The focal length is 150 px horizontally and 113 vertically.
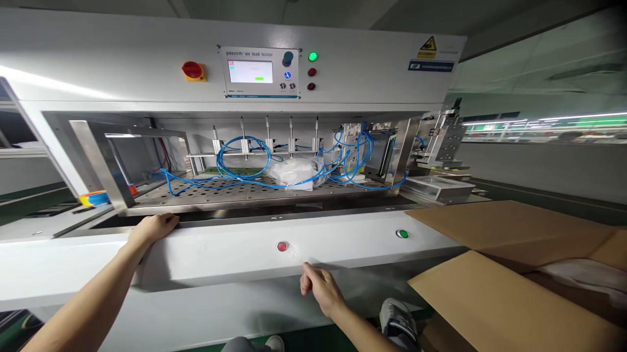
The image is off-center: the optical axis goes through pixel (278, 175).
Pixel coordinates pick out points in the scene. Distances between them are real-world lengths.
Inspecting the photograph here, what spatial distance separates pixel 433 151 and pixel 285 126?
0.928 metres

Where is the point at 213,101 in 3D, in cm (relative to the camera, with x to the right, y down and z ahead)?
(-24.6, -37.0, 57.8)

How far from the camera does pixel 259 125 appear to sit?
38.62 inches

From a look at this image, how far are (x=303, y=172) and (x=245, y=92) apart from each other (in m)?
0.484

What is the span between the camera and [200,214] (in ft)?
3.480

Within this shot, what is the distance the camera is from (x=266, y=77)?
57.2cm

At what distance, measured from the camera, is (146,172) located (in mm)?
1020

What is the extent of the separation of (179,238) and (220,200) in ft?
0.651

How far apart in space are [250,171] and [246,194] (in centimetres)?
40.0

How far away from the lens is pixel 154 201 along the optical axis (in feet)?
1.908

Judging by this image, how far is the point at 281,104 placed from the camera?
0.618 m

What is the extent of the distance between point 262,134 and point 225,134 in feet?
2.077

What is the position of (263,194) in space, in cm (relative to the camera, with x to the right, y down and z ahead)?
(-5.9, 10.6, 61.9)

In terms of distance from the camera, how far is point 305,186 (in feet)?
2.115

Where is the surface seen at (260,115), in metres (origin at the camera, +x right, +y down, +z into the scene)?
(-0.101, -0.444, 0.866)

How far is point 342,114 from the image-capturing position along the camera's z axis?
3.583 feet

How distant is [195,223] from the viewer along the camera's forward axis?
529 millimetres

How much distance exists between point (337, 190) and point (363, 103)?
1.693 feet
